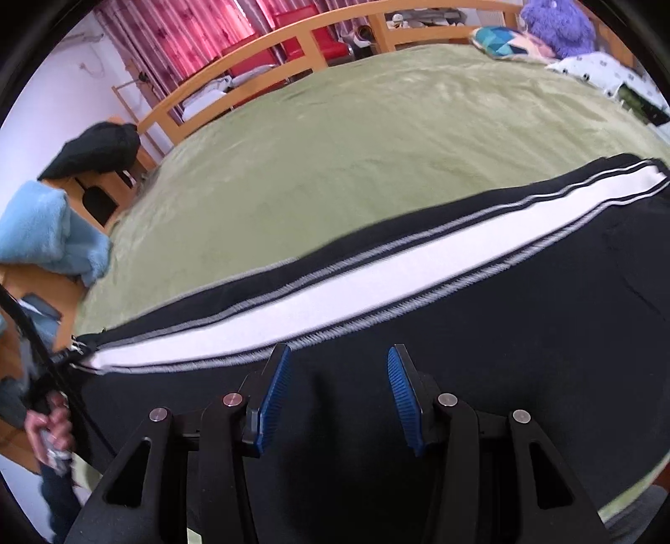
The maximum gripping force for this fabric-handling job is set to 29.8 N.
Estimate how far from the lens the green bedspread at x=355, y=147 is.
The green bedspread at x=355, y=147 sits about 33.4 centimeters away.
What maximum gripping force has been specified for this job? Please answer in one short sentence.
The maximum gripping force is 29.8 N.
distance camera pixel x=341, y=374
14.4 centimeters.
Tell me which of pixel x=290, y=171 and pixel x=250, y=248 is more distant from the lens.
Pixel x=290, y=171, by depth.
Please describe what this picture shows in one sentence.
An open gripper with blue pads is positioned over a black garment with a white stripe, which lies on a bed with a green cover, while a person's hand holds another device at the left.
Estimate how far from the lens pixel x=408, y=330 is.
Estimated at 15.0 centimeters.
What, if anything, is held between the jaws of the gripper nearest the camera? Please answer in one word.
Nothing
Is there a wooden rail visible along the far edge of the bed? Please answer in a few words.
Yes, there is.
